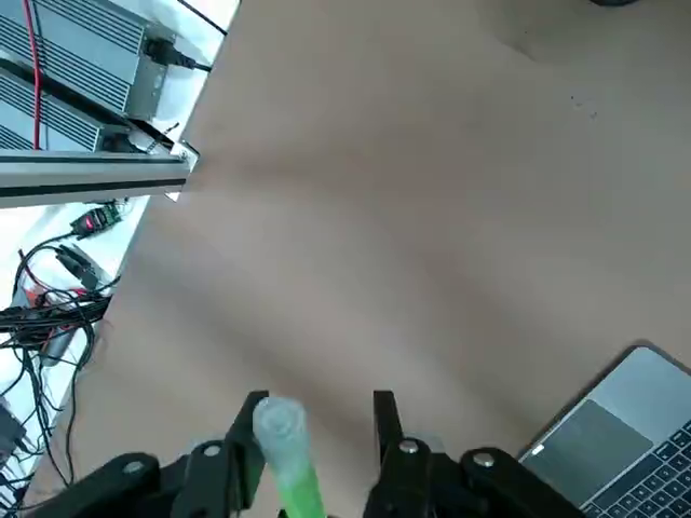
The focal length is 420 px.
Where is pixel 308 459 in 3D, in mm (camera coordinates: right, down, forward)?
(-12, 64, 134)

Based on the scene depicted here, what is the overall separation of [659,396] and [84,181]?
2.145 feet

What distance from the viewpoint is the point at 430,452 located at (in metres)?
0.11

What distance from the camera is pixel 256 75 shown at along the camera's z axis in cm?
52.5

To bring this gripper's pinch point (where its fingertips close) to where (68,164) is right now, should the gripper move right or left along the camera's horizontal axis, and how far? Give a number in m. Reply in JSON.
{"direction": "left", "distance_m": 0.265}

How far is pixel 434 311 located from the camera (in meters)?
0.52

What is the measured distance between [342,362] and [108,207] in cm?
42.5

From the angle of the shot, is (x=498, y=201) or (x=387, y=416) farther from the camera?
(x=498, y=201)

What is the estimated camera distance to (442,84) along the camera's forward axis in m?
0.46

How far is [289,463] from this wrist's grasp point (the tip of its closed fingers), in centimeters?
3.0

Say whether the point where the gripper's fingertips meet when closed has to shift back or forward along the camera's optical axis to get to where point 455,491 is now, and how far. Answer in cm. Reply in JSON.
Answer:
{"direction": "back", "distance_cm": 5.8}

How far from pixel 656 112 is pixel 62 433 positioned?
3.425 feet

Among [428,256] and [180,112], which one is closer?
[428,256]

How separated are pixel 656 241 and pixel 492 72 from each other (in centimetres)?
24.7

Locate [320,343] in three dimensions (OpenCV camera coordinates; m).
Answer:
(-0.037, 0.115, 0.579)

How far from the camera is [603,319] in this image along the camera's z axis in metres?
0.46

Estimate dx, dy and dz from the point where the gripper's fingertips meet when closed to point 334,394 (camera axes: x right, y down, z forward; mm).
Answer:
(-9, 134, 433)

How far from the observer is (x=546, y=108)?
0.44m

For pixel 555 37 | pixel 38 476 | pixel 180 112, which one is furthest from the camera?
pixel 38 476

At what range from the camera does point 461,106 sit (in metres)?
0.46

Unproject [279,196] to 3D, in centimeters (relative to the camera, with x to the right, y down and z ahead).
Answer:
(-8.9, -8.4, 55.1)

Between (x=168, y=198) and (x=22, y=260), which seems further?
(x=22, y=260)

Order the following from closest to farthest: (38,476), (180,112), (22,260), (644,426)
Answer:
(644,426)
(180,112)
(22,260)
(38,476)

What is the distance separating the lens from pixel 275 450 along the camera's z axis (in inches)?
4.97

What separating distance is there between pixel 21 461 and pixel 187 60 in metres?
0.86

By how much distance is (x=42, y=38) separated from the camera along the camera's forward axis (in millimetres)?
545

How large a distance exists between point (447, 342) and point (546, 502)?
1.475 feet
